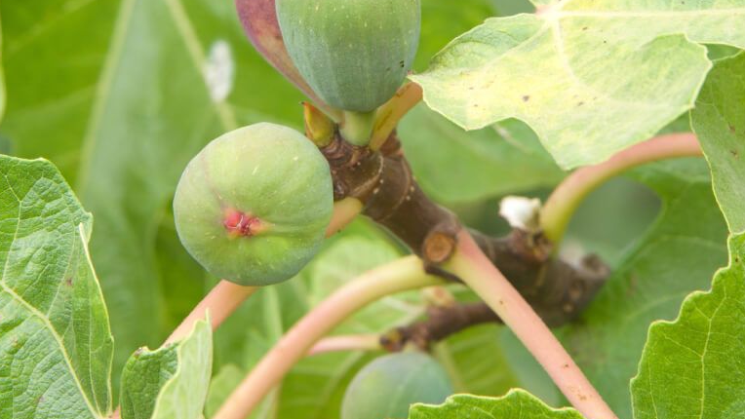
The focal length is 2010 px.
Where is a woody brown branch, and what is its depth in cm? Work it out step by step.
Pixel: (444, 224)
Endpoints: (322, 150), (589, 302)
Apparent size = sqrt((589 - 322)**2 + (302 - 150)**2) = 307 px
Actual size ~ 7.8 cm
Distance = focal length * actual size / apparent size = 2010 * 7.8 / 307 = 51.1 cm
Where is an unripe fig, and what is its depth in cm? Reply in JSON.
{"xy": [350, 18], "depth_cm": 45.5}
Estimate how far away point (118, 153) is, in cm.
71.4
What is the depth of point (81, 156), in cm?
71.4
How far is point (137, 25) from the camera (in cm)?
72.4
